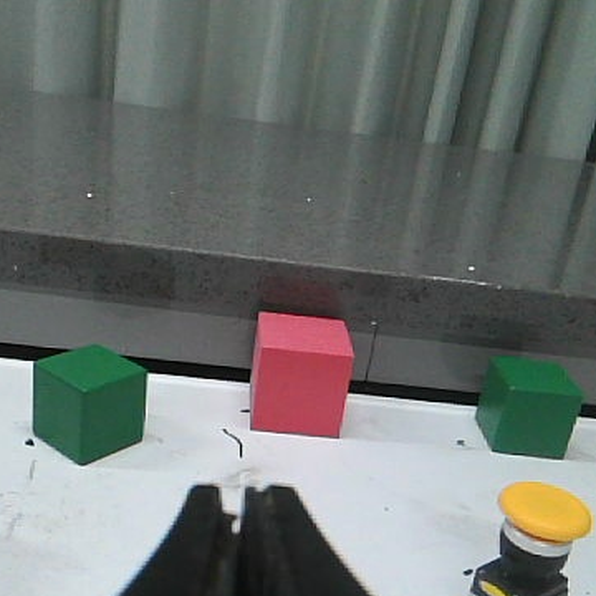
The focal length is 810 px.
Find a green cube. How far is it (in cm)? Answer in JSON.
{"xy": [90, 391], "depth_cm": 44.8}
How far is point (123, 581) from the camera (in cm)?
38.0
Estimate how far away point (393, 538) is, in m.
0.44
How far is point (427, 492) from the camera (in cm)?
48.3
